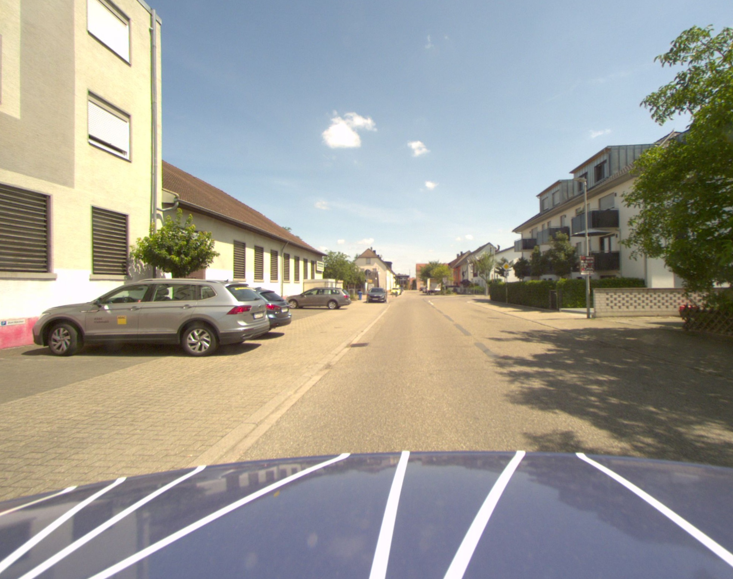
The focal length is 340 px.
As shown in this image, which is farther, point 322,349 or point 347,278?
point 347,278

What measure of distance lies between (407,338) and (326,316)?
358 inches

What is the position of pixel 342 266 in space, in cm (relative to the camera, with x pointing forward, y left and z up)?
(4547, 318, 296)

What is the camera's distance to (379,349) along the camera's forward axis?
921 cm

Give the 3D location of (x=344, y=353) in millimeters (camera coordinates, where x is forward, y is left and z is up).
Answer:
(9012, 557, -1652)

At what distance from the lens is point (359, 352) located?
9.11 m

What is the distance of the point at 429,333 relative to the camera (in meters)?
12.3

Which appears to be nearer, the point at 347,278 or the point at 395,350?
the point at 395,350

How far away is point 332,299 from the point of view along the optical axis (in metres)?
23.7

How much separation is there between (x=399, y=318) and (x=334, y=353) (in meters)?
8.94

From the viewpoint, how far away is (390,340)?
10.5 m

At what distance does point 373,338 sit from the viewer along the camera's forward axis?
11211 millimetres

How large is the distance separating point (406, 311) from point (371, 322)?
6399 mm

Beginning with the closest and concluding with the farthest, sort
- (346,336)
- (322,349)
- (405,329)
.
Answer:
(322,349)
(346,336)
(405,329)

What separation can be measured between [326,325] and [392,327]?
114 inches

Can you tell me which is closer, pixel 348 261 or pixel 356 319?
pixel 356 319

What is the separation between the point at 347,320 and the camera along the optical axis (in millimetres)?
16593

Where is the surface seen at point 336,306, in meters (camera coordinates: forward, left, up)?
(23.70, 2.01, -1.17)

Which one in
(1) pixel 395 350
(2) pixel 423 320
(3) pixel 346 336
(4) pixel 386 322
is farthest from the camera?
(2) pixel 423 320

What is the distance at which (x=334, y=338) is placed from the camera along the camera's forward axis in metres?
11.0

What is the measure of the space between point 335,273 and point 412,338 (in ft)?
112

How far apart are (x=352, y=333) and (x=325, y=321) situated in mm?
4643

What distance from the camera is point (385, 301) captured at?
108 ft
